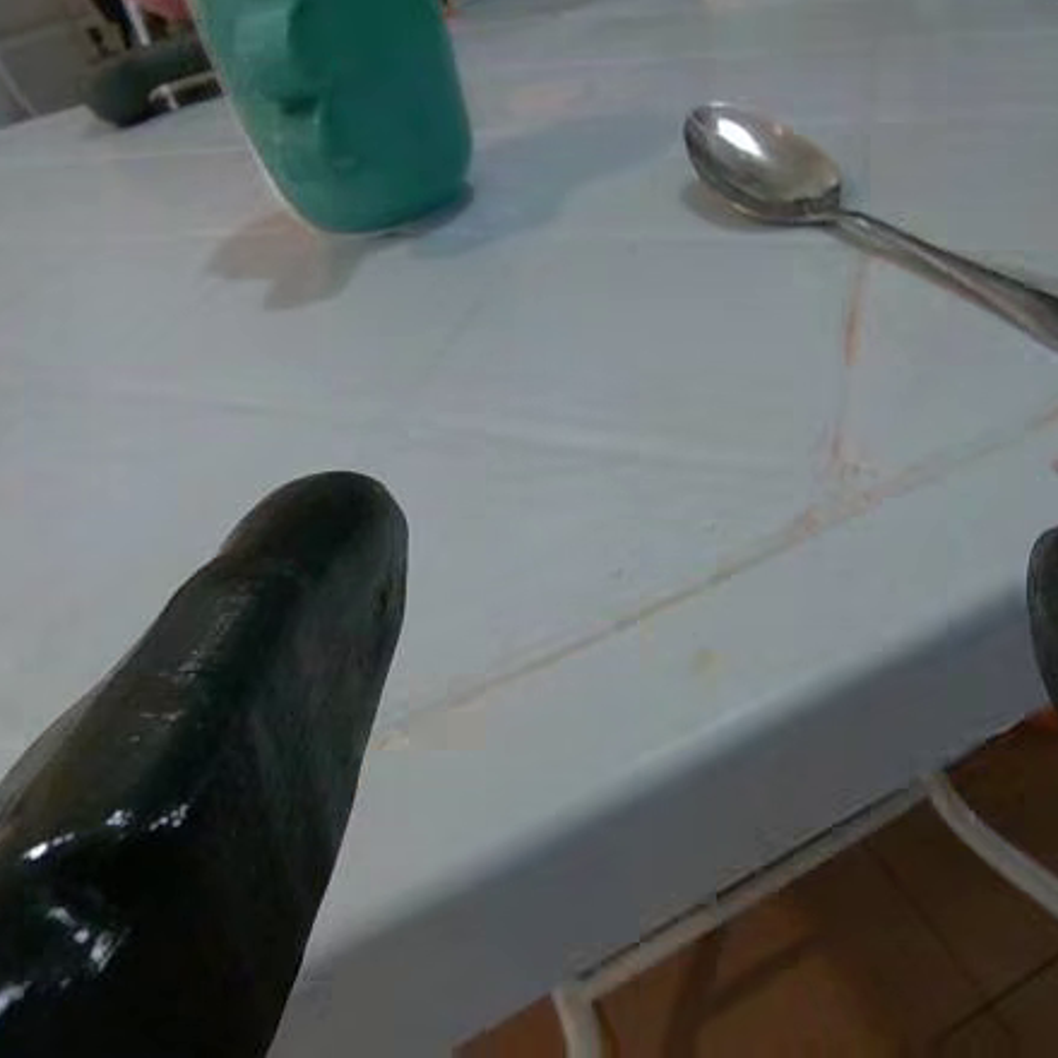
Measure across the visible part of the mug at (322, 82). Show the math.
Physical size ≈ 7.7 cm
Edges: (230, 105), (453, 52)
Size in the image = √((453 − 230)² + (105 − 52)²) = 229 px
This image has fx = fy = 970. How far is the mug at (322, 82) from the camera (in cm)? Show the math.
Distance from the camera = focal length × physical size / size in the image = 970 × 7.7 / 229 = 32.6 cm
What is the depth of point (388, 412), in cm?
25.2
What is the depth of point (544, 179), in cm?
37.9
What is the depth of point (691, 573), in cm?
18.4
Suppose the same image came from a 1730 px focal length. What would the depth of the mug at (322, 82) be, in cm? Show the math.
Distance from the camera = focal length × physical size / size in the image = 1730 × 7.7 / 229 = 58.2 cm
